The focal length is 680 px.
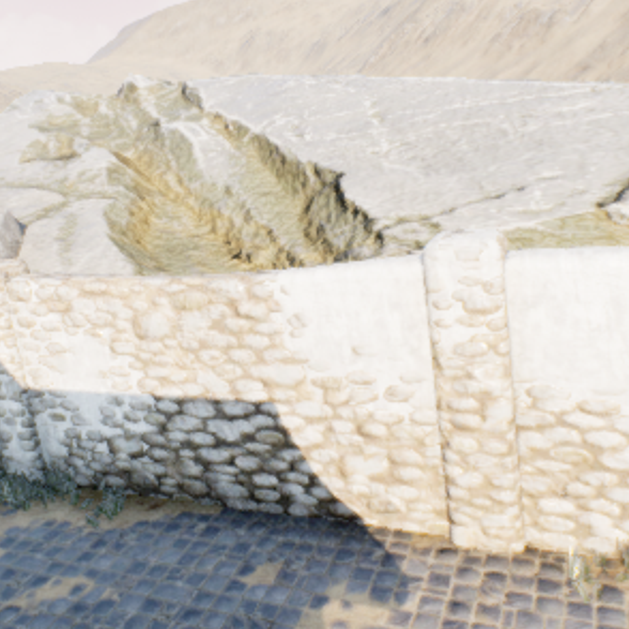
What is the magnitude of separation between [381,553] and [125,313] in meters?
4.05

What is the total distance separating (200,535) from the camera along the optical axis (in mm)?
8197

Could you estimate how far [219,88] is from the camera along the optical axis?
15.8m

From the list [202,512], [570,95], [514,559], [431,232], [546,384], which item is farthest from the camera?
[570,95]

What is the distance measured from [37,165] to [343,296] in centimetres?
1160

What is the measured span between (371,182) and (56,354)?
17.7 feet

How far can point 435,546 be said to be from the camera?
7.58m

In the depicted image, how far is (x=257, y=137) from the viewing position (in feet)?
43.7

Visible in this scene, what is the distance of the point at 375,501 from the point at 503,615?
1816 mm

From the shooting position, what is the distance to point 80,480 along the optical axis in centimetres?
955

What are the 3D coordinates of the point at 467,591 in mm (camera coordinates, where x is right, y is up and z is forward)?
(1416, -2611, 6895)

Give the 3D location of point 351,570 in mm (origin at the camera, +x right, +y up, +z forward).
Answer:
(348, -2616, 7352)

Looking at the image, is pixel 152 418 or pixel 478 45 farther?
pixel 478 45

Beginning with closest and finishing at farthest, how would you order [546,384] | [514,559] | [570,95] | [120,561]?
1. [546,384]
2. [514,559]
3. [120,561]
4. [570,95]

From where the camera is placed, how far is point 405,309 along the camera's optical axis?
705 centimetres

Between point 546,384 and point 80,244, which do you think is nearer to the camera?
point 546,384

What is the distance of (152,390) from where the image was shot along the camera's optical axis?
858cm

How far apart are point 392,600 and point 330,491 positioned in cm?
153

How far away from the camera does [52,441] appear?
9.52m

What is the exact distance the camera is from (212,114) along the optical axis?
576 inches

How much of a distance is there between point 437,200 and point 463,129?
2.02 m

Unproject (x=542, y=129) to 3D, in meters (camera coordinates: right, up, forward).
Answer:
(3.44, 2.87, 10.69)

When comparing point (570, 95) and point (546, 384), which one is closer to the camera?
point (546, 384)
